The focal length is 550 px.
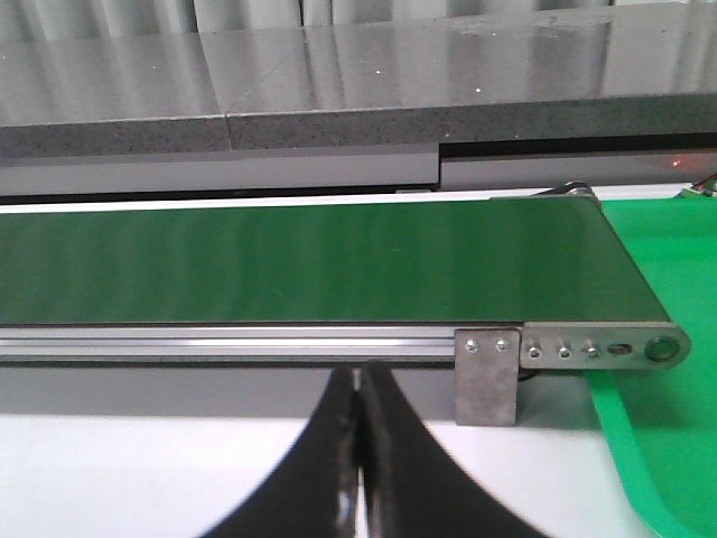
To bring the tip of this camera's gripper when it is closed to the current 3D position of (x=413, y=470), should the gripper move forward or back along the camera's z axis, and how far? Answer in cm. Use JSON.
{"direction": "back", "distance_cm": 4.2}

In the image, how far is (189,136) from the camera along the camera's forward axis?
589 millimetres

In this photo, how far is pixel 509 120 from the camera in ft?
1.790

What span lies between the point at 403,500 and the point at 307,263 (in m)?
0.293

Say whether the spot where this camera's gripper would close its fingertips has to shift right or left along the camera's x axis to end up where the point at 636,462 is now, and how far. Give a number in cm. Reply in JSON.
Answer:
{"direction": "right", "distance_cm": 12.8}

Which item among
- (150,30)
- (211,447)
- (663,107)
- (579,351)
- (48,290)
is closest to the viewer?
(579,351)

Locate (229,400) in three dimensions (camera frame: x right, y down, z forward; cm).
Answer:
(-8.2, 9.4, 36.0)

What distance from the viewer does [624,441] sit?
270 millimetres

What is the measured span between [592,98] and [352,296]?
353 mm

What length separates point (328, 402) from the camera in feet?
0.312

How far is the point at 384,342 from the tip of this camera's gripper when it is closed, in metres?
0.189

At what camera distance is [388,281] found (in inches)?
13.09

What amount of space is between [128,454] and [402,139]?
38.4 cm

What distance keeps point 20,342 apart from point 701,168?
0.617m

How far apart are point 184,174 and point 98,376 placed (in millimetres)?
295

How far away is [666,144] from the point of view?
56.5 cm

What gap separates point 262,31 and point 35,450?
890 millimetres

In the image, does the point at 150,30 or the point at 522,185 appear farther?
the point at 150,30

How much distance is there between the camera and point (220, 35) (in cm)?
105.3

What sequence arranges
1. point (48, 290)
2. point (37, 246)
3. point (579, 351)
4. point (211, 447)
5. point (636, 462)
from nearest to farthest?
point (636, 462) → point (579, 351) → point (211, 447) → point (48, 290) → point (37, 246)

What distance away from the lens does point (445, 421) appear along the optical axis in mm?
330

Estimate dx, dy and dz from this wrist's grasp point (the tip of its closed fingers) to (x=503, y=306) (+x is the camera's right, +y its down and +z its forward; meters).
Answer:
(0.078, -0.004, 0.186)

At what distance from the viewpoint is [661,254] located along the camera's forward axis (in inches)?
18.20

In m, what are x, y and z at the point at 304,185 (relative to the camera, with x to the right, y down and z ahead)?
(-0.057, -0.080, 0.622)

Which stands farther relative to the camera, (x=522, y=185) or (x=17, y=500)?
(x=522, y=185)

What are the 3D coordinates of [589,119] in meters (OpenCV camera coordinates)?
(0.227, -0.132, 0.537)

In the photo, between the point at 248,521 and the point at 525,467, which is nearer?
the point at 248,521
